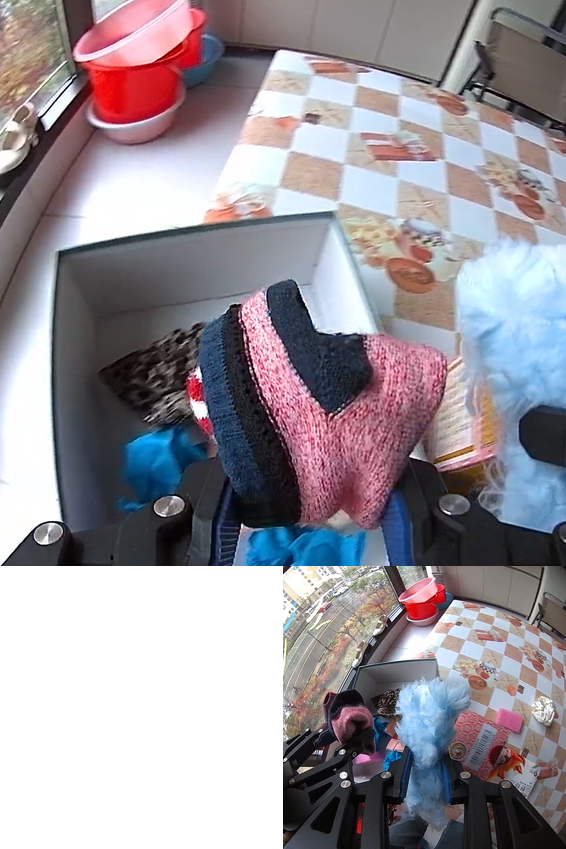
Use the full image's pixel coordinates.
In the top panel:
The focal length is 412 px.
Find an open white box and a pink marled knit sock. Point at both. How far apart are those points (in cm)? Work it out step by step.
Open white box: pixel (200, 263), depth ≈ 30.4 cm
Pink marled knit sock: pixel (354, 404), depth ≈ 8.2 cm
Difference across the image ≈ 11.2 cm
Depth difference = 30.4 - 8.2 = 22.2 cm
Distance = sqrt(difference across the image^2 + depth difference^2) = sqrt(11.2^2 + 22.2^2) = 24.9 cm
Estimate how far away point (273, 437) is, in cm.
8.3
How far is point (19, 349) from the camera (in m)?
0.826
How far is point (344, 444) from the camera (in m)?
0.082
